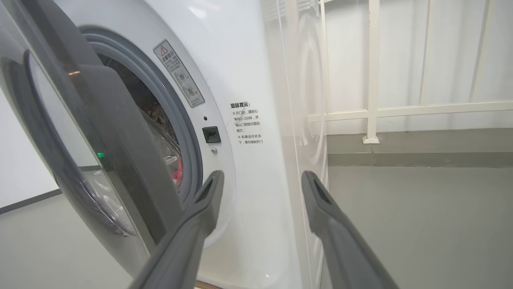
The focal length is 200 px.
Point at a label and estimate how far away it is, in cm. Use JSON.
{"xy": [164, 51], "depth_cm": 22.5}
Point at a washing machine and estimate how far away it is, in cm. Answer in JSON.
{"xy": [214, 61], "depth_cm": 18.9}
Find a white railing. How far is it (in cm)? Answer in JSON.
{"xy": [374, 112], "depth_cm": 86.9}
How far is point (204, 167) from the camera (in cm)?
28.2
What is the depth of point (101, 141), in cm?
12.9
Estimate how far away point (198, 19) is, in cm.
17.8
